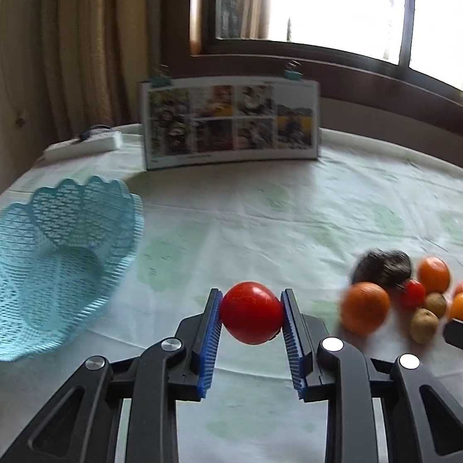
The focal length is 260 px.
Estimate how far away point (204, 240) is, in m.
0.254
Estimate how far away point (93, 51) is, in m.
0.489
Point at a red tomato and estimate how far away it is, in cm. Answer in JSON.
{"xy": [251, 312], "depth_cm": 10.5}
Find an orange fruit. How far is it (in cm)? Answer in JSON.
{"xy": [366, 303], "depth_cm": 16.4}
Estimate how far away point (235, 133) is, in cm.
37.8
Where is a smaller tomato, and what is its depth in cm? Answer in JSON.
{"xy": [412, 297], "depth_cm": 18.4}
